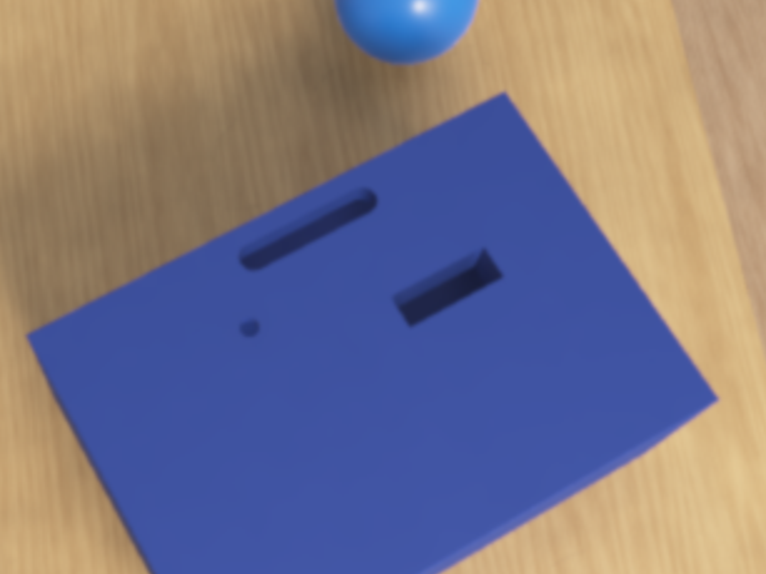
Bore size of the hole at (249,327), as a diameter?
0.7 cm

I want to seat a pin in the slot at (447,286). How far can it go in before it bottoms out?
1.8 cm

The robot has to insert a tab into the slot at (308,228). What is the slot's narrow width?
1.0 cm

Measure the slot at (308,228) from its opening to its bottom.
1.0 cm

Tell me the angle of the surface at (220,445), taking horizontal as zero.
0°

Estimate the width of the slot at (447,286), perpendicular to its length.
1.2 cm

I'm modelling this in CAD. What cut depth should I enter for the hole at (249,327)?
0.3 cm

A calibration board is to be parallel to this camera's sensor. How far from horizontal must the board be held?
22°

